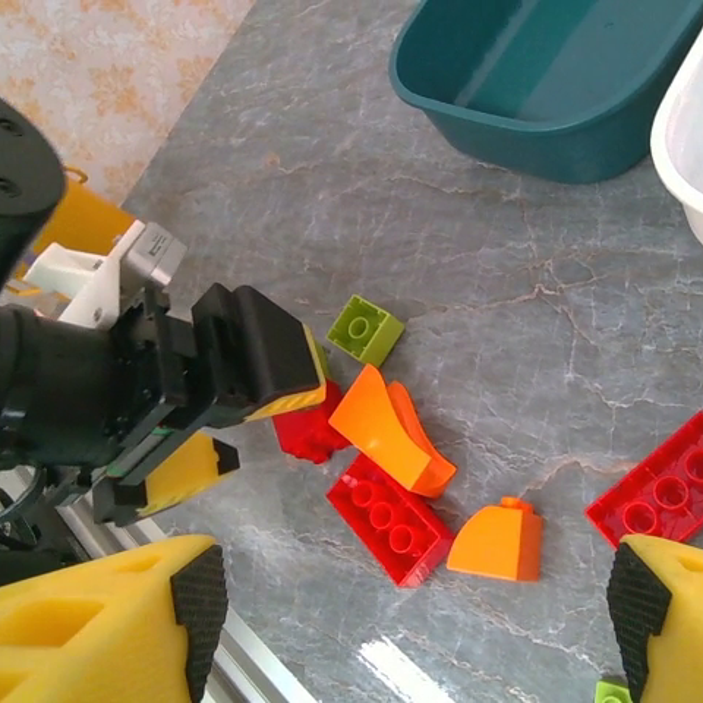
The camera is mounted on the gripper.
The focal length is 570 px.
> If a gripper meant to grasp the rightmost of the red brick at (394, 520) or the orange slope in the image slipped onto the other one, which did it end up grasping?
the red brick
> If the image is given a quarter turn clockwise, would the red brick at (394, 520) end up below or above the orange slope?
above
